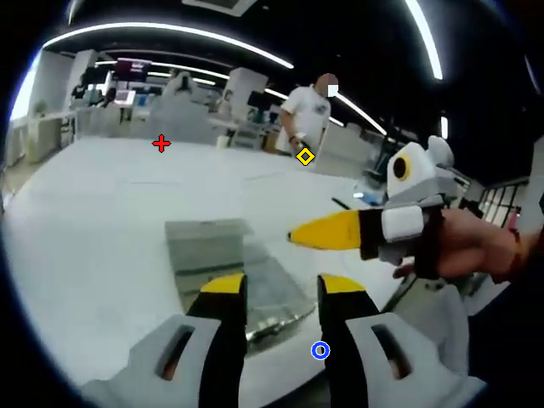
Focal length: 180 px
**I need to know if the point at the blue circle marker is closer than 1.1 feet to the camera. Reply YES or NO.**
YES.

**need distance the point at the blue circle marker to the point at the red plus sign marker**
3.6 feet.

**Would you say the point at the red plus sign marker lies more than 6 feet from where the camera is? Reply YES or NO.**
NO.

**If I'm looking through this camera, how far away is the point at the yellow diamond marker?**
5.4 feet.

